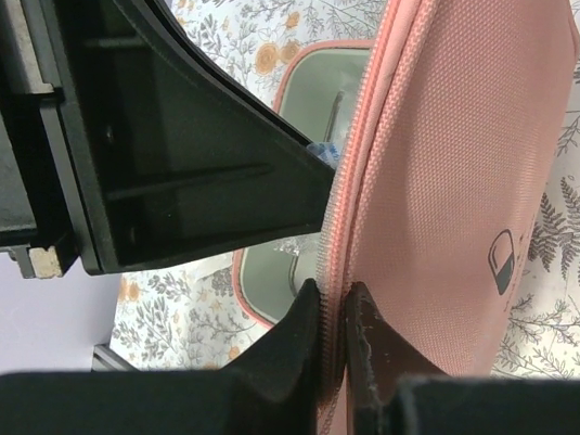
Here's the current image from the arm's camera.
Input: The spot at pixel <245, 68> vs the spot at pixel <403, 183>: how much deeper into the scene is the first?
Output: 0.475 meters.
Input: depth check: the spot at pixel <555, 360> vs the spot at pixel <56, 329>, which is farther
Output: The spot at pixel <56, 329>.
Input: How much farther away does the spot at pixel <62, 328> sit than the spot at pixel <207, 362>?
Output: 0.161 meters.
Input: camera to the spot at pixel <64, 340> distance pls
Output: 0.775 meters.
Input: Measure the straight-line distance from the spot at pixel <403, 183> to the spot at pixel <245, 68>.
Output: 0.516 meters.
